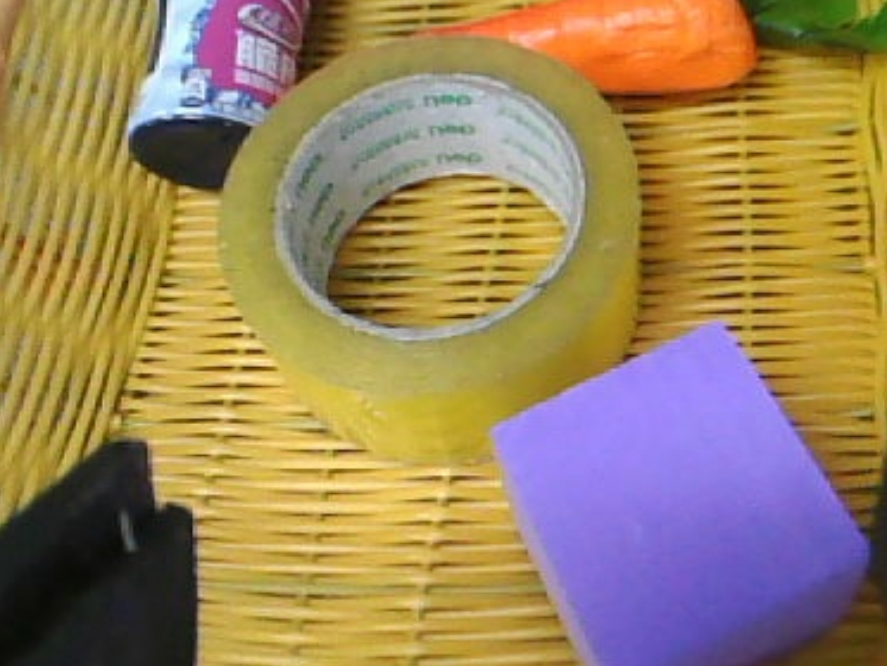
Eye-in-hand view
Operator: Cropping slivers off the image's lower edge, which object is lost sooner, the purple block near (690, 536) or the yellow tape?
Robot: the purple block
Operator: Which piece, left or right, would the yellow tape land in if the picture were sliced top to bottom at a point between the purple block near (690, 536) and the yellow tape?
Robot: left
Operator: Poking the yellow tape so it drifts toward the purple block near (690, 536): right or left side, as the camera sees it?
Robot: left
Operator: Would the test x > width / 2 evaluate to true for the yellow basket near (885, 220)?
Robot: yes
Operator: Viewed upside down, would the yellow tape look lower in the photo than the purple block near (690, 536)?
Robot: yes
